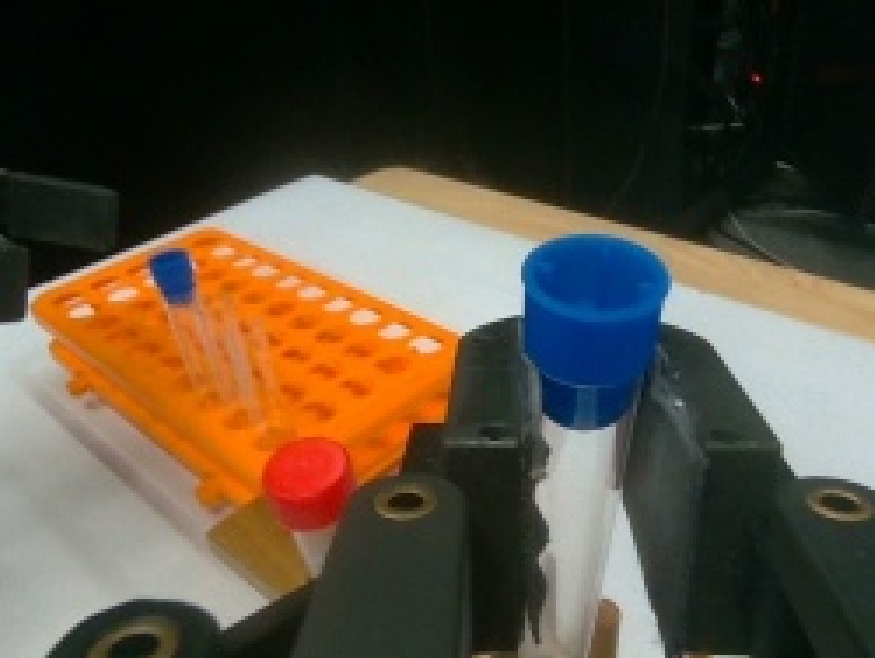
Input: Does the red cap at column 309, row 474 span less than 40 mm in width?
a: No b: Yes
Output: b
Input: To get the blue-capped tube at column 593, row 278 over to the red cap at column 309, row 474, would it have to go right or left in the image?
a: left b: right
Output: a
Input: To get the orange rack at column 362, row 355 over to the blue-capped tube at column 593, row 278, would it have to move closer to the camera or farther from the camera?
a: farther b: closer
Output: b
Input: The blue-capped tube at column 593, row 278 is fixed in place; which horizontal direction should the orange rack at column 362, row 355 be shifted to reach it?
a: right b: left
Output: a
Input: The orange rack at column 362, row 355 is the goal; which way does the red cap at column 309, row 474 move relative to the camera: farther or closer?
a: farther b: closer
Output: a
